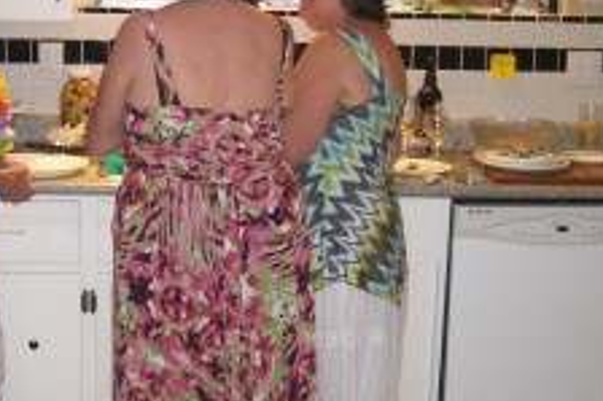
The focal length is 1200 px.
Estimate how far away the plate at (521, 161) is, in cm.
343.1
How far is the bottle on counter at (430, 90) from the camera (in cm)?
387.6
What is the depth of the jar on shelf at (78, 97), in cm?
375.6
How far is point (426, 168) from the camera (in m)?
3.402
